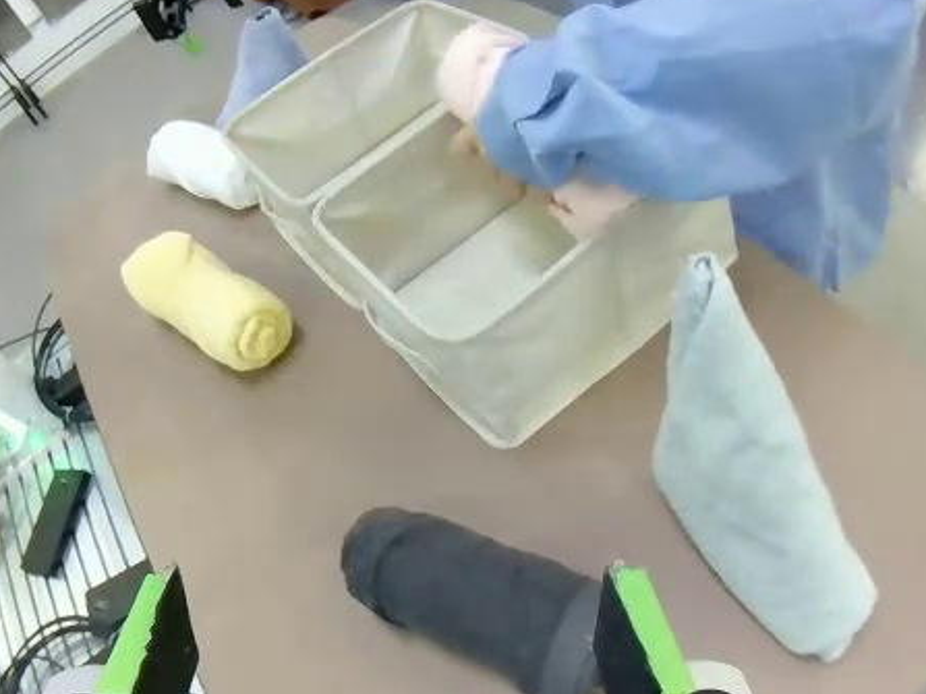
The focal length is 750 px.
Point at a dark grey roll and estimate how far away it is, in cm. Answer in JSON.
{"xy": [504, 605], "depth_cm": 44.1}
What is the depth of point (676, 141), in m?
0.390
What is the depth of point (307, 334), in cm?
73.7
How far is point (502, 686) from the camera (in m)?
0.483
